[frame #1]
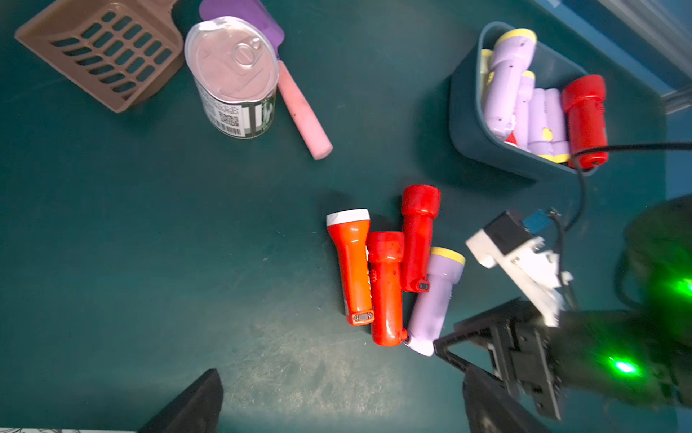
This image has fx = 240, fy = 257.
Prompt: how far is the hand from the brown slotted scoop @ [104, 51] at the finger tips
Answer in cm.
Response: Measured from the fingertips, the brown slotted scoop @ [104, 51] is 34.3cm away.

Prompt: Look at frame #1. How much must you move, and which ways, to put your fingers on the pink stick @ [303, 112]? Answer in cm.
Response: The displacement from the fingertips to the pink stick @ [303, 112] in the end-effector frame is 4.2cm left, 7.6cm up and 23.1cm forward.

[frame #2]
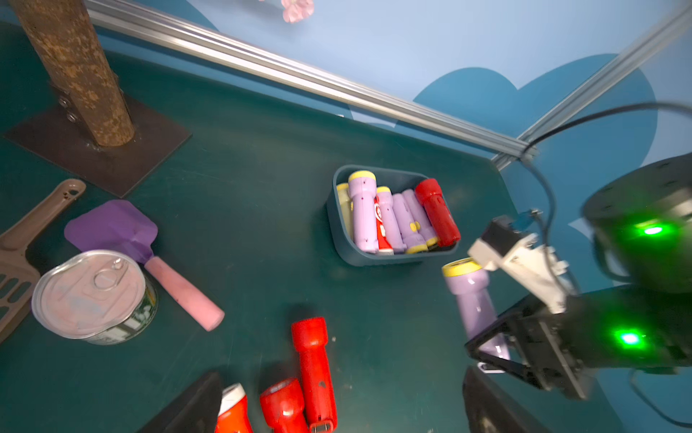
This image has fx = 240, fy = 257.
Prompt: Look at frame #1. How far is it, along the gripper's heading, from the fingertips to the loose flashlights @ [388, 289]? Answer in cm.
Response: Moving straight along its axis, the tool tip reaches the level of the loose flashlights @ [388, 289] after 14.9cm.

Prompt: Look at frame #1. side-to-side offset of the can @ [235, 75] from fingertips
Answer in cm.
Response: The sideways correction needed to align the end effector with the can @ [235, 75] is 9.5cm left.

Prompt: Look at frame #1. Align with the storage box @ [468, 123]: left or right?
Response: To center on the storage box @ [468, 123], the arm must translate right.

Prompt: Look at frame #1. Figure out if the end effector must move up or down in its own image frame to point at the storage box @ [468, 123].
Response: Pointing the TCP at the storage box @ [468, 123] means moving it in the image up.

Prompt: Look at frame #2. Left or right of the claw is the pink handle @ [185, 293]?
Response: The lateral correction needed for the pink handle @ [185, 293] is to the left.

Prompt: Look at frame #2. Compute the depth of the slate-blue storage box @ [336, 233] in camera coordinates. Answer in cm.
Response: Looking through the camera, the slate-blue storage box @ [336, 233] is about 38.7cm away.

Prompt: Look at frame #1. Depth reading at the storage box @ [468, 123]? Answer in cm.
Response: The distance between the lens and the storage box @ [468, 123] is 31.6cm.

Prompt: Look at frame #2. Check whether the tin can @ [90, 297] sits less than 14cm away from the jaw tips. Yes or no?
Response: no

